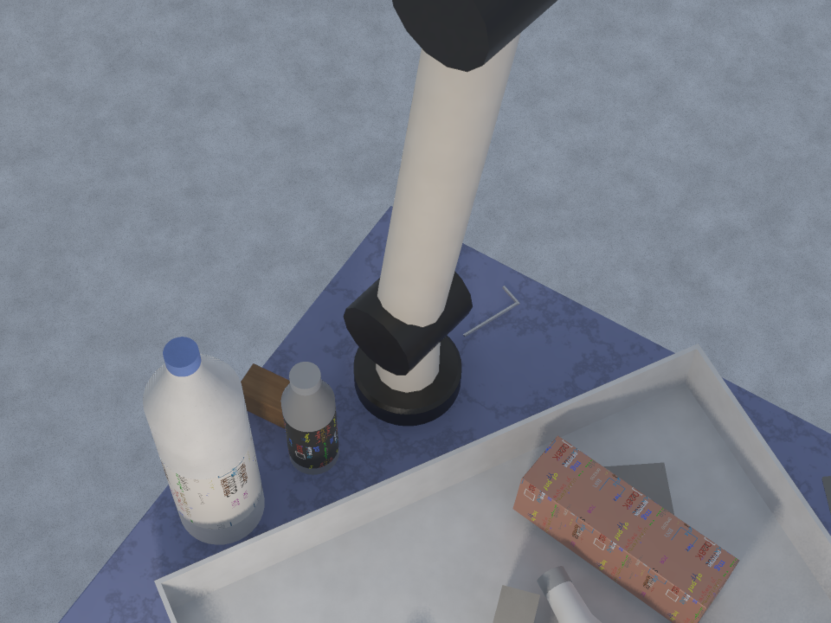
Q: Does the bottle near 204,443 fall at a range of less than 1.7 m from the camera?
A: yes
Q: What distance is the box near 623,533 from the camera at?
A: 1.32 m
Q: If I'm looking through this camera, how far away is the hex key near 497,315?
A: 1.54 m
